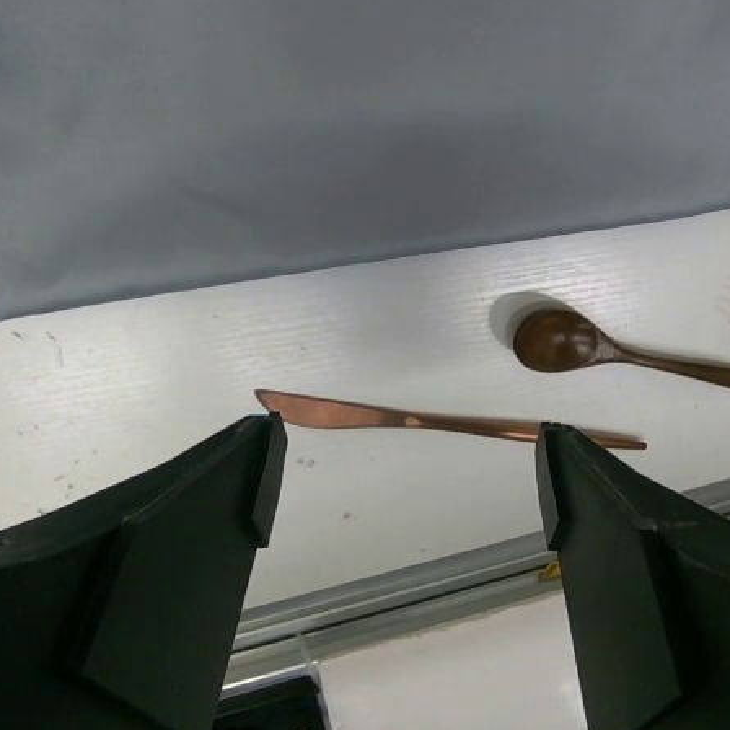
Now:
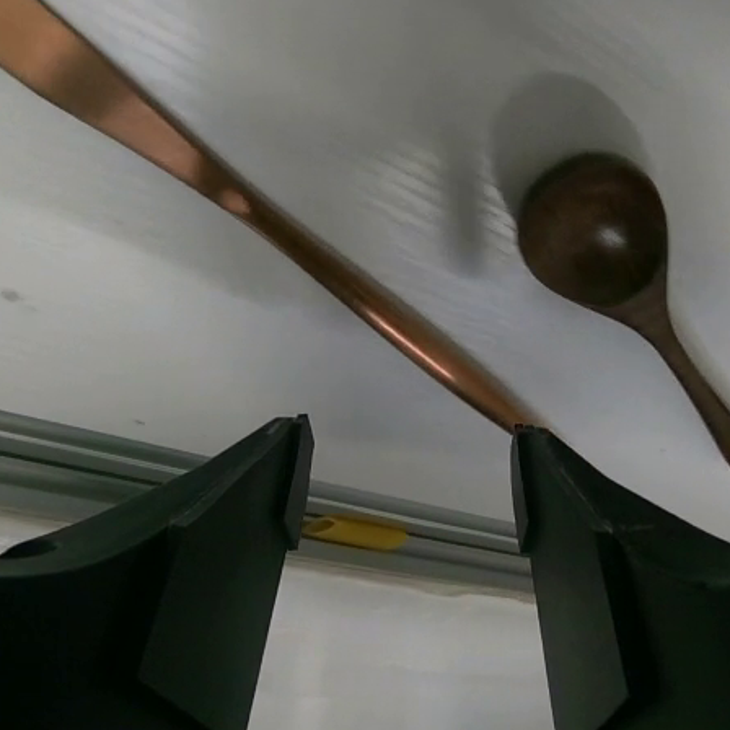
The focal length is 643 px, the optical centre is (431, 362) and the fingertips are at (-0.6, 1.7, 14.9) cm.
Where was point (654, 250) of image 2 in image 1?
[588, 328]
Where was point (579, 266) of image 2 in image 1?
[560, 355]
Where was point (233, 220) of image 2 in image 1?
[414, 430]
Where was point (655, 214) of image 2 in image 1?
[575, 317]
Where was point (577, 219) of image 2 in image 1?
[543, 339]
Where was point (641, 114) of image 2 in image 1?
[544, 288]
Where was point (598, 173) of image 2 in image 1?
[538, 319]
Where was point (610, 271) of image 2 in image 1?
[575, 348]
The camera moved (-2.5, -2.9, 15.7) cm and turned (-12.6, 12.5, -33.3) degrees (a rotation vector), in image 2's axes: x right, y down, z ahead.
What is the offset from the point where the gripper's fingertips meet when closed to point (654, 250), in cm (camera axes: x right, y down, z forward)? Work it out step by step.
Match in image 1: (588, 328)
Lens distortion: small
Corrected for the turn = (588, 328) rotated by (12.6, -12.5, 33.3) degrees = (487, 246)
Disparity in x = 487 - 654 = -167 px
Pixels from centre = 487 - 431 = 56 px
Depth = (focal length · move right - pixels from centre · move ahead) / disparity = (643 · (-2.5) - 56 · 15.7) / (-167) = (-1607.5 - 879.2) / (-167) = -2486.7 / (-167) = 14.9 cm
Right of the camera = (x - centre x) · depth / focal length = (654 - 431) · 14.9 / 643 = 5.2 cm
Down from the camera = (y - centre y) · depth / focal length = (250 - 362) · 14.9 / 643 = -2.6 cm
From the fingertips = (right, down, depth) - fingertips = (5.2, -2.6, 14.9) - (-0.6, 1.7, 14.9) = (5.8, -4.3, 0.0) cm
Between the fingers? no
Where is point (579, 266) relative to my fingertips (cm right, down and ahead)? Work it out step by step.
Match in image 1: (560, 355)
Lens distortion: small
Corrected for the turn = (560, 355) rotated by (12.6, -12.5, 33.3) degrees = (449, 253)
Disparity in x = 449 - 579 = -130 px
Pixels from centre = 449 - 431 = 18 px
Depth = (focal length · move right - pixels from centre · move ahead) / disparity = (643 · (-2.5) - 18 · 15.7) / (-130) = (-1607.5 - 282.6) / (-130) = -1890.1 / (-130) = 14.5 cm
Right of the camera = (x - centre x) · depth / focal length = (579 - 431) · 14.5 / 643 = 3.3 cm
Down from the camera = (y - centre y) · depth / focal length = (266 - 362) · 14.5 / 643 = -2.2 cm
From the fingertips = (right, down, depth) - fingertips = (3.3, -2.2, 14.5) - (-0.6, 1.7, 14.9) = (3.9, -3.9, -0.4) cm
Between the fingers? no
